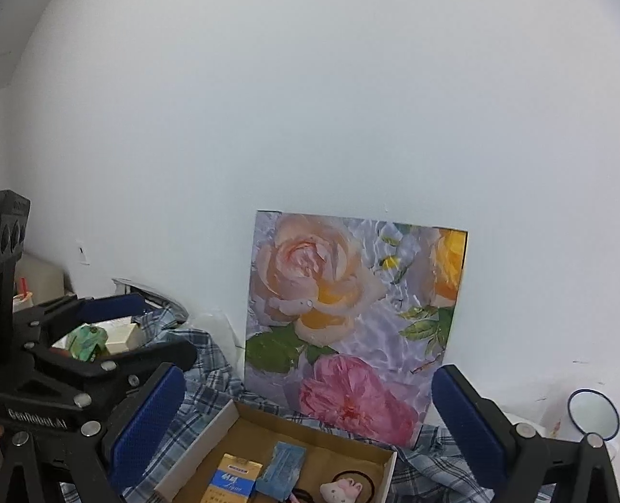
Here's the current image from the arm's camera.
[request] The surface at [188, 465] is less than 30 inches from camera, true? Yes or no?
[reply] yes
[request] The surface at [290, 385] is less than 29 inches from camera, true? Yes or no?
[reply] yes
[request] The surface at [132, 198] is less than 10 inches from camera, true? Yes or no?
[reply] no
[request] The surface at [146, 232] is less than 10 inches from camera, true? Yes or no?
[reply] no
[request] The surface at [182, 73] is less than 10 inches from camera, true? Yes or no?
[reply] no
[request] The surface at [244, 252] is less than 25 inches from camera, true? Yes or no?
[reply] yes
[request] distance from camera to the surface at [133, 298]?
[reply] about 7.9 inches
